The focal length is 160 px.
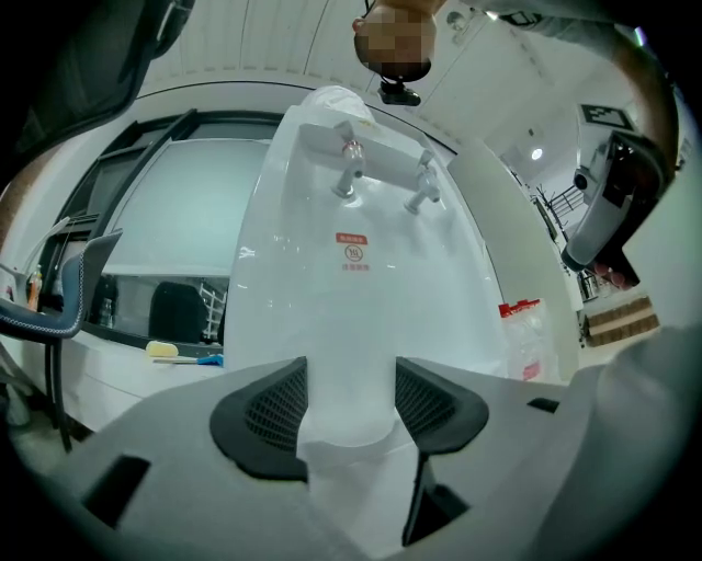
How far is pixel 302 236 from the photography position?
0.15 m

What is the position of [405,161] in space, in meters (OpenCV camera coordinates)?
(0.088, -0.191, 0.229)

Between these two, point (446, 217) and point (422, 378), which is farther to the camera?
point (446, 217)

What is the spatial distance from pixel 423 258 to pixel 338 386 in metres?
0.17

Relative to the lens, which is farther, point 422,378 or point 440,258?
point 440,258

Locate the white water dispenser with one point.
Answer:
[363, 295]

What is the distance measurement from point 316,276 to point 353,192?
5.04 inches

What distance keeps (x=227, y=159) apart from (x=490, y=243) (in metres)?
2.04

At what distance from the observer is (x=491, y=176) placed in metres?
0.89

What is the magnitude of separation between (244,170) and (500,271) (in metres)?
1.91

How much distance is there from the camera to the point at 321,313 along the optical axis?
0.380 feet

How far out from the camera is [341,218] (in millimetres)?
175

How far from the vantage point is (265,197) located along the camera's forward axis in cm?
11.8

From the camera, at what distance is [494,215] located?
92.6cm

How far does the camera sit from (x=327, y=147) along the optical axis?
0.20 meters

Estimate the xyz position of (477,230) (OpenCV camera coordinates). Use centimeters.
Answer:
(96.8, -37.0, 105.8)

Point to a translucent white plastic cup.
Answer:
(349, 409)

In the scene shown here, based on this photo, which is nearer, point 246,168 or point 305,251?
point 305,251

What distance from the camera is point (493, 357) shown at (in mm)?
135
